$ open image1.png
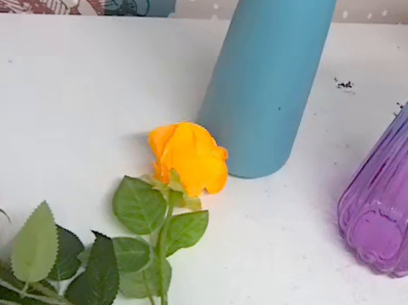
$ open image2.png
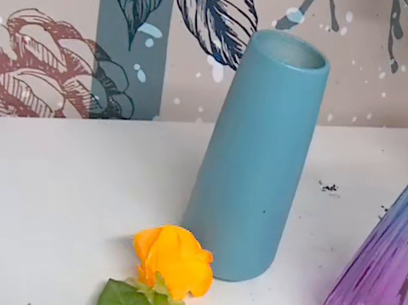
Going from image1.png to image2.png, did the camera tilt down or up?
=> up
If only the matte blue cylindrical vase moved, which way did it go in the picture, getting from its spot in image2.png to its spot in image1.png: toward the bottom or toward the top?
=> toward the top
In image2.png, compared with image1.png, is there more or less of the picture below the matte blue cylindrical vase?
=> less
